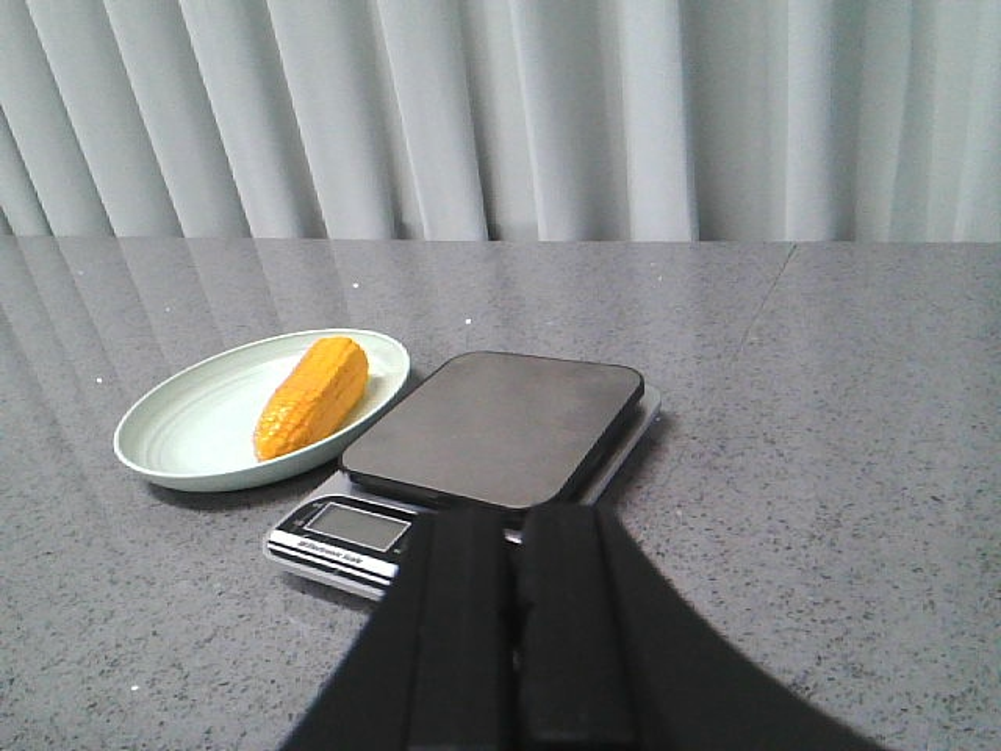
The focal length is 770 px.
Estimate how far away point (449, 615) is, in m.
0.080
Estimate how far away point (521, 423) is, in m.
0.427
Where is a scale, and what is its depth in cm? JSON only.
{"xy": [509, 434], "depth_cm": 41.8}
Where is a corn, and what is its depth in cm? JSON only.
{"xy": [318, 395], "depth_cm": 49.8}
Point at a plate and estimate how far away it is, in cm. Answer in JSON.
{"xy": [185, 437], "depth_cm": 54.7}
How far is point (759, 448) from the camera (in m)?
0.432
